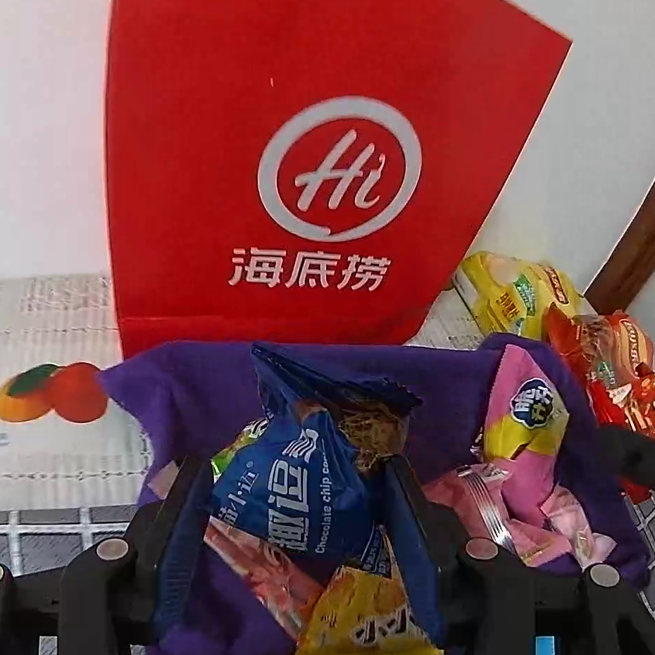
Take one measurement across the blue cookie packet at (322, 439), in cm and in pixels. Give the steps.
True span ≈ 5.0 cm
Endpoints: (291, 551), (341, 375)
Span in pixels = √((341 - 291)² + (551 - 375)²) = 183 px
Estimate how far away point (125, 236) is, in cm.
20.0
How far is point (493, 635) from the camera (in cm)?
5.0
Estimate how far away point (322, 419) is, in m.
0.112
